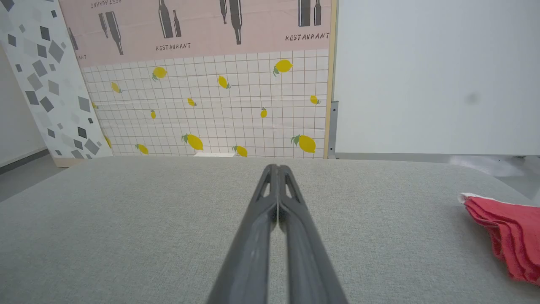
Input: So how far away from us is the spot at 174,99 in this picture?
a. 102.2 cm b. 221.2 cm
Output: a
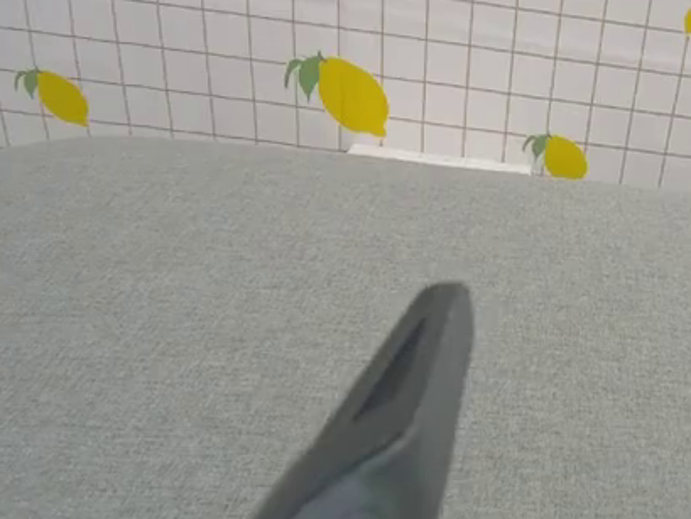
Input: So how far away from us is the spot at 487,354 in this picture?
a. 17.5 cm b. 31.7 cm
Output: b
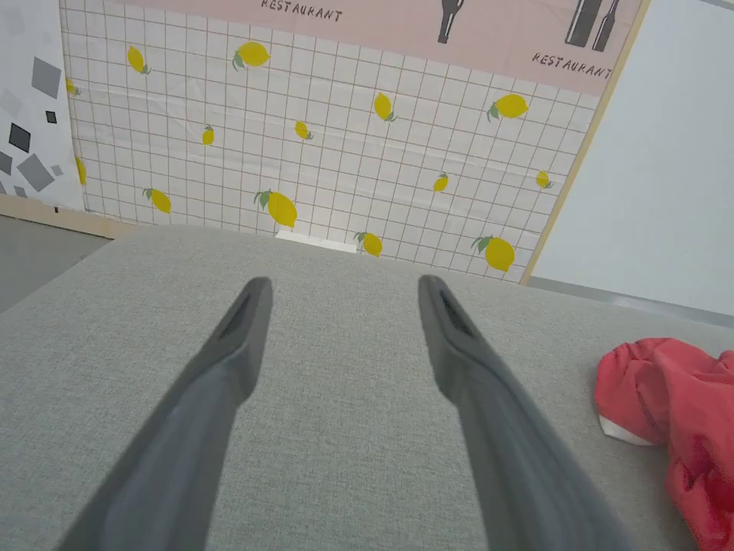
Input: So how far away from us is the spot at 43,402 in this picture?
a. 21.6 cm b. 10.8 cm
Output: a
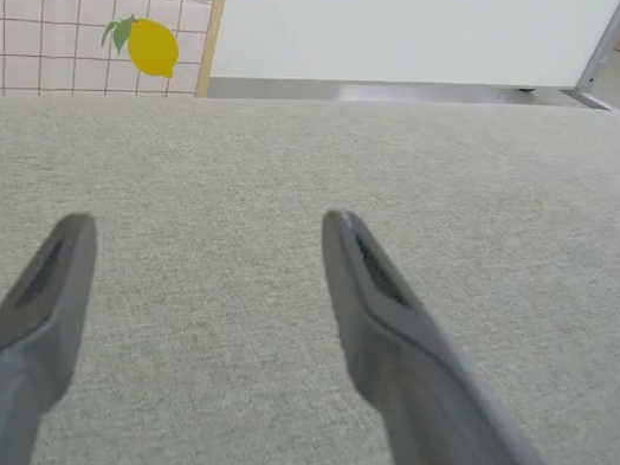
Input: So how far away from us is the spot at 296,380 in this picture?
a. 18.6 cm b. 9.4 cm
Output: a
